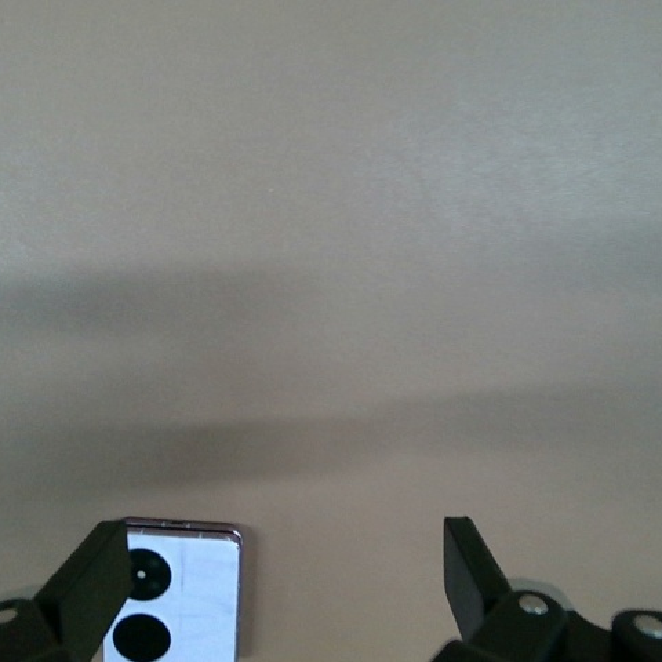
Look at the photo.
Input: Based on this wrist cam shot, is the phone at pixel 184,592 left of where the TCP is now? Write 1 for yes and 0 for no.
Output: 1
Input: In the wrist image, what vertical offset does the phone at pixel 184,592 have from the end effector's pointing axis?
Output: Approximately 3.6 inches down.
Input: How far away does the phone at pixel 184,592 sit from the point where this was shot?
Output: The camera is 11.1 inches from the phone at pixel 184,592.
